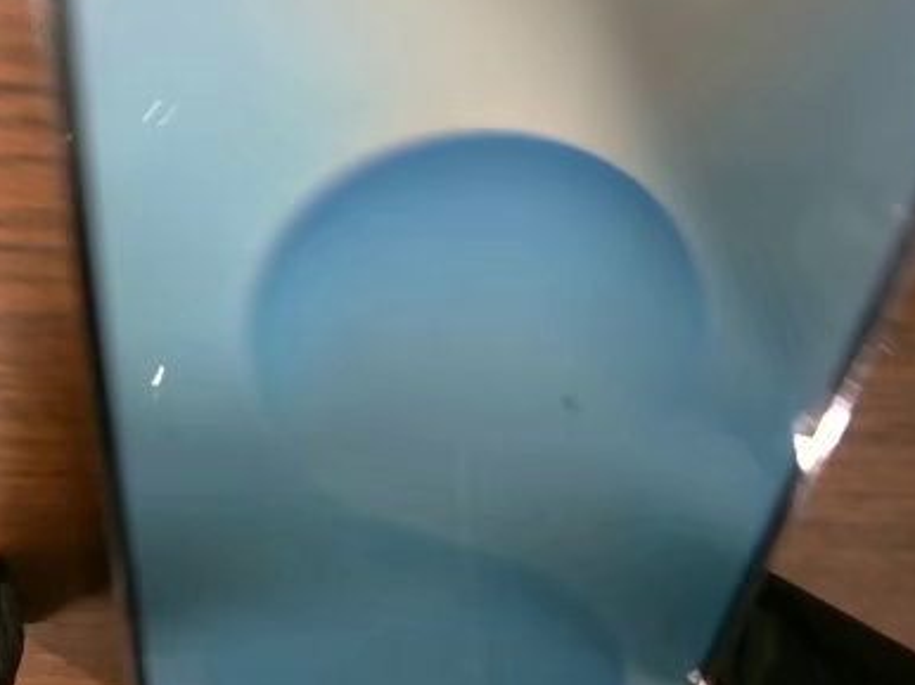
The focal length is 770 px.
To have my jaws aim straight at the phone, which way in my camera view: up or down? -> up
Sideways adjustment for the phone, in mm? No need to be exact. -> right: 13 millimetres
